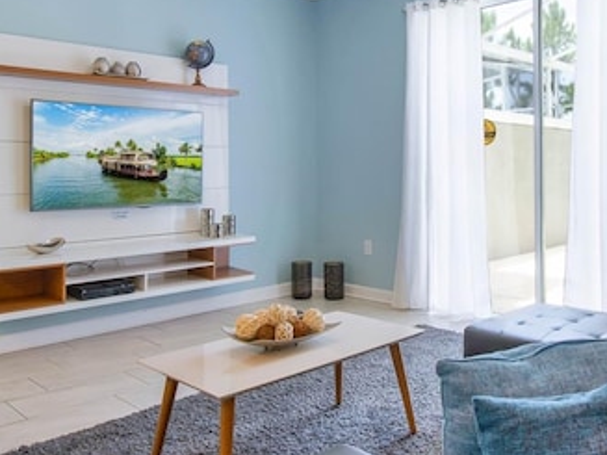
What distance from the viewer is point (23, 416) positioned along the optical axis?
2867mm

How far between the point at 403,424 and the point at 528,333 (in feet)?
2.21

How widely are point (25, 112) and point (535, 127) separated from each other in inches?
131

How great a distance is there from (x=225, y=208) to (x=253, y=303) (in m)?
0.81

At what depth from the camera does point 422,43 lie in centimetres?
429

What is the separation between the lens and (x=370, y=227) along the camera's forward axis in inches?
194

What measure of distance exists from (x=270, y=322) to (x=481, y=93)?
2593 mm

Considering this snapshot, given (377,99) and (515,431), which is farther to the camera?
(377,99)

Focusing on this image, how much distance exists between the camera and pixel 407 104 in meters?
4.39

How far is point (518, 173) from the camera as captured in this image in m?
4.05

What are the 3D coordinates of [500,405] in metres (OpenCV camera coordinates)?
(0.30, 0.27, 0.90)

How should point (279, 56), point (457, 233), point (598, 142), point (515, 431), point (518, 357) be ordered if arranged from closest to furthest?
point (515, 431) < point (518, 357) < point (598, 142) < point (457, 233) < point (279, 56)

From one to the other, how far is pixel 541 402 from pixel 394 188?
3.87 metres

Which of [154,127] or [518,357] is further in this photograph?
[154,127]

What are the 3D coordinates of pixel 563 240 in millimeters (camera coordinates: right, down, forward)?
(1732, 84, 3783)

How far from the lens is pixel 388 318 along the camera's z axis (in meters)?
4.29

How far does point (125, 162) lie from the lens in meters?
4.12

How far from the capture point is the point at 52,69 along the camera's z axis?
3.82 m

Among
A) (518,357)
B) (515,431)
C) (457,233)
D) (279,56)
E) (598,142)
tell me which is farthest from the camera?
(279,56)

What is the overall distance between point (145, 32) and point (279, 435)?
303 centimetres

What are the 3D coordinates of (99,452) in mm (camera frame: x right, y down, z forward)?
(-784, 864, 2459)

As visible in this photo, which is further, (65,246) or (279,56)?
(279,56)

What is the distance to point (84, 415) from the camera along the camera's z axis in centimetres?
285
